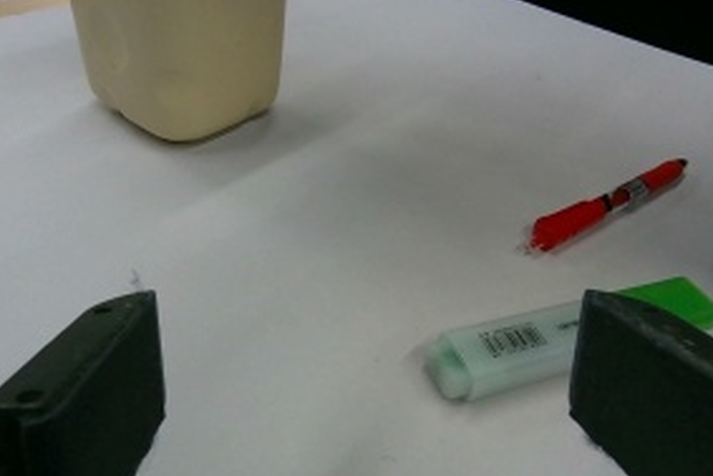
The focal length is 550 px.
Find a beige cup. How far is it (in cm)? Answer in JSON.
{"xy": [182, 36], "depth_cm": 23.4}
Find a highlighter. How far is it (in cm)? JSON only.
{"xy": [500, 353], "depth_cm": 18.5}
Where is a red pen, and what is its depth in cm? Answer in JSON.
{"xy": [568, 222], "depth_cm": 25.4}
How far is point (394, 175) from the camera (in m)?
0.29
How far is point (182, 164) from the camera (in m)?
0.27
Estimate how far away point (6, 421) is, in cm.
6.3
